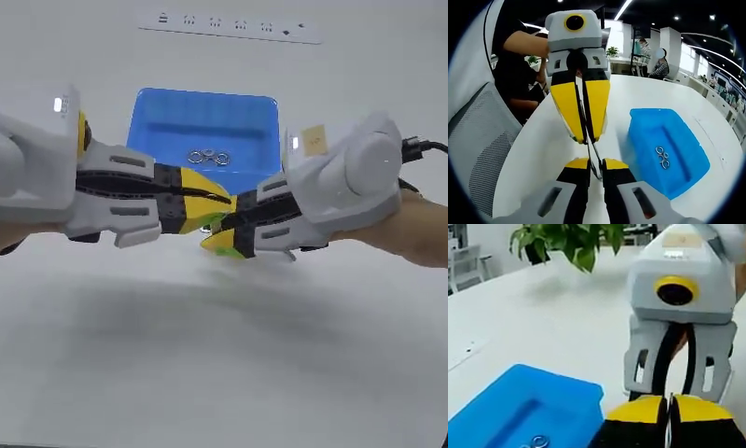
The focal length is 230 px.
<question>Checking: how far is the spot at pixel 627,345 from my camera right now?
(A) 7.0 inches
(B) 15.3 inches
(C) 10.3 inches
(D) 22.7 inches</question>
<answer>(B) 15.3 inches</answer>
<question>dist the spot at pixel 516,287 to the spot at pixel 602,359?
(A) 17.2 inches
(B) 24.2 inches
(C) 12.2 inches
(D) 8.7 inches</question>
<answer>(B) 24.2 inches</answer>
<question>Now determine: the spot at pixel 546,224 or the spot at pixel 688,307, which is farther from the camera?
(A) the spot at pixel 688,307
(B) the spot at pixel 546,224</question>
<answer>(B) the spot at pixel 546,224</answer>
